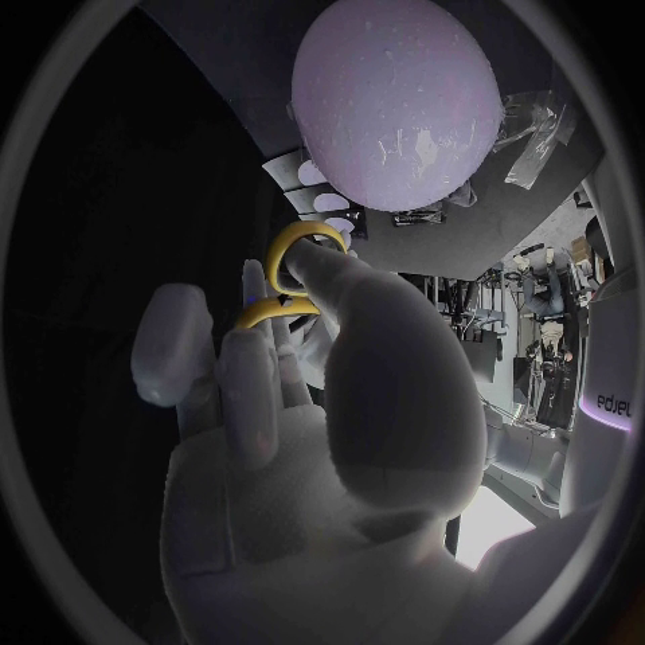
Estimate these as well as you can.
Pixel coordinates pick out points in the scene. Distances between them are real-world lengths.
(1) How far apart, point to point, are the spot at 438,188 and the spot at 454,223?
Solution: roughly 36 cm
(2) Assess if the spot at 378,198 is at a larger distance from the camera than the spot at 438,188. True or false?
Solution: True
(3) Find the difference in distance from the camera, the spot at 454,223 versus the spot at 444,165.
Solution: 26 cm.
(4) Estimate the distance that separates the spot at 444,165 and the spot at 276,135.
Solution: approx 27 cm
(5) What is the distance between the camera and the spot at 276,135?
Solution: Looks like 23 cm.
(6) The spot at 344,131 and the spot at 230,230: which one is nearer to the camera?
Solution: The spot at 344,131, I think.
